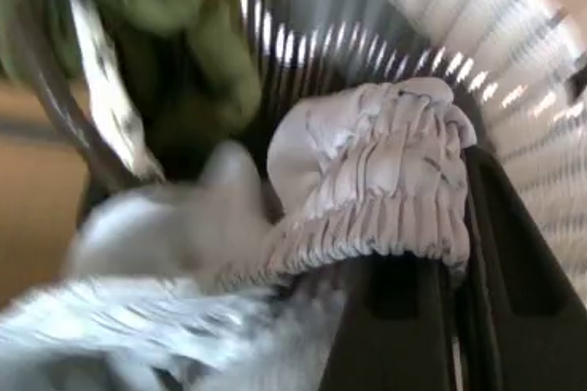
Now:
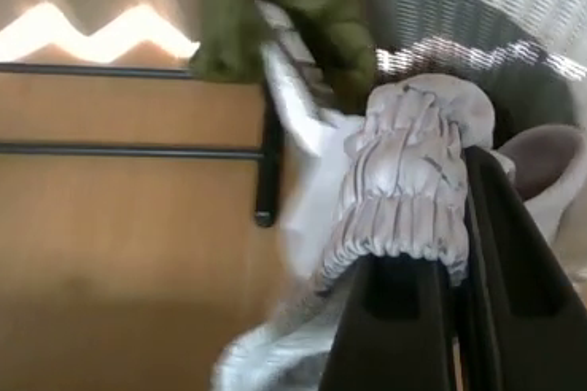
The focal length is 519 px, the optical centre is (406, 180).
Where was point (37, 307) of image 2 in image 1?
out of view
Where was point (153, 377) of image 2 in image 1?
out of view
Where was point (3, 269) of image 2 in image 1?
out of view
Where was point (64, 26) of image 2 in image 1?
out of view
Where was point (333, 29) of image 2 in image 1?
[197, 52]
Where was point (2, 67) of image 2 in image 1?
out of view
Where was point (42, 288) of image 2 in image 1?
out of view
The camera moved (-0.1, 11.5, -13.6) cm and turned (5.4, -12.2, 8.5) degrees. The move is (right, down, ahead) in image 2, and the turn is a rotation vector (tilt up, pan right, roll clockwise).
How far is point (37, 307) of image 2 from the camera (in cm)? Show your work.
Same point in image 1: out of view, so can't triangulate
Depth by eye: about 71.2 cm
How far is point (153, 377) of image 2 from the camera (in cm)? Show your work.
Same point in image 1: out of view, so can't triangulate
Depth by eye: about 69.8 cm
